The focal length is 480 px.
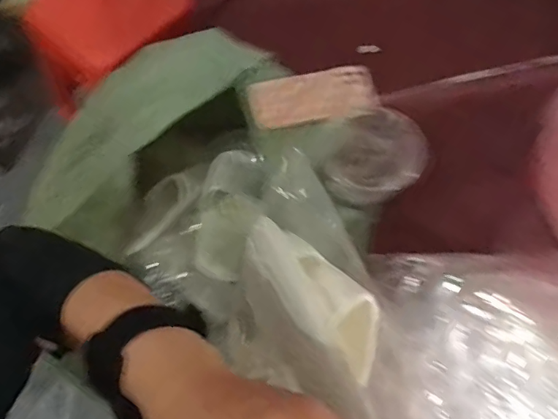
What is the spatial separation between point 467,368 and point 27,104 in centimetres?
129.8

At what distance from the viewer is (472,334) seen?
0.475 metres

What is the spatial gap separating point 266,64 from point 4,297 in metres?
0.454

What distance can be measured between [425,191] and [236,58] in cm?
32.1

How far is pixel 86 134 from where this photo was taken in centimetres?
60.7

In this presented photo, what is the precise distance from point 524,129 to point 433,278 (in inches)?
10.06

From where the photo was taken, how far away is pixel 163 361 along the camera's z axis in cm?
24.6

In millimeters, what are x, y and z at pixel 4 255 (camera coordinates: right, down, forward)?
(-233, 39, 399)

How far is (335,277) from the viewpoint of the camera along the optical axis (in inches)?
13.34

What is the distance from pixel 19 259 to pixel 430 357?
37.9 centimetres

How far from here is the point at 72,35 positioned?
46.44 inches

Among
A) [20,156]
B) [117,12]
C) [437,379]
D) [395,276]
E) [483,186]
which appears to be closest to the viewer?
[437,379]

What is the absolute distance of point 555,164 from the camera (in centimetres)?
52.2

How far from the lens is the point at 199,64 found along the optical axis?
659mm

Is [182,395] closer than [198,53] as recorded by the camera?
Yes

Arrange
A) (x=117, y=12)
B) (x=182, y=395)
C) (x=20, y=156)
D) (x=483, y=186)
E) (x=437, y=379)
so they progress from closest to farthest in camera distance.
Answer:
(x=182, y=395), (x=437, y=379), (x=483, y=186), (x=117, y=12), (x=20, y=156)

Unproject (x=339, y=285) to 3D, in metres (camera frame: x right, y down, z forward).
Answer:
(0.038, 0.048, 0.327)

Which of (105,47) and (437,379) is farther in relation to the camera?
(105,47)

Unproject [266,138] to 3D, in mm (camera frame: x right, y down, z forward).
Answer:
(-19, -98, 654)

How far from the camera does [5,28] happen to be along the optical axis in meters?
1.476

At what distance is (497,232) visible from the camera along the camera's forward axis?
62.4 cm

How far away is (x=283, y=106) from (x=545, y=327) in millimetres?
386

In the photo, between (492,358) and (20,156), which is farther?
(20,156)
